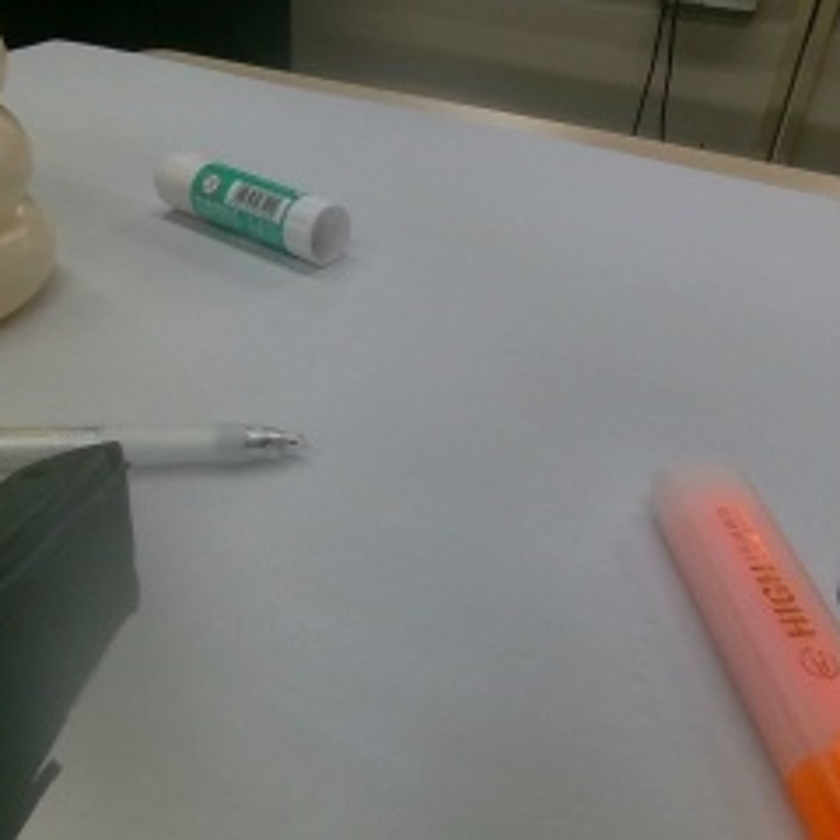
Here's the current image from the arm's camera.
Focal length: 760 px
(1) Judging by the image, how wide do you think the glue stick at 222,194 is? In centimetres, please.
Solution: about 2.3 centimetres
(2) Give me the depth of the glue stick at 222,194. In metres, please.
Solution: about 0.315 metres
